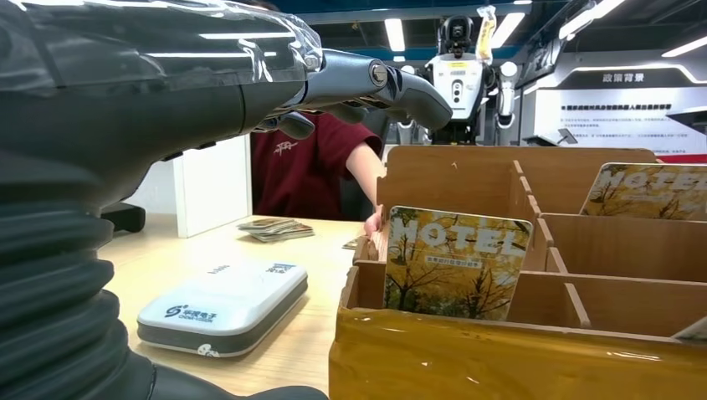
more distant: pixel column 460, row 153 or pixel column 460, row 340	pixel column 460, row 153
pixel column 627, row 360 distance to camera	12.8cm
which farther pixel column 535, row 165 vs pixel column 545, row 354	pixel column 535, row 165
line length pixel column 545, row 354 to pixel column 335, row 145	75.8cm
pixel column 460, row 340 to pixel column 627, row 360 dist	5.9cm
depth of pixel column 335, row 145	85.9cm
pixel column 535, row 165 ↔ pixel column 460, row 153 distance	5.4cm
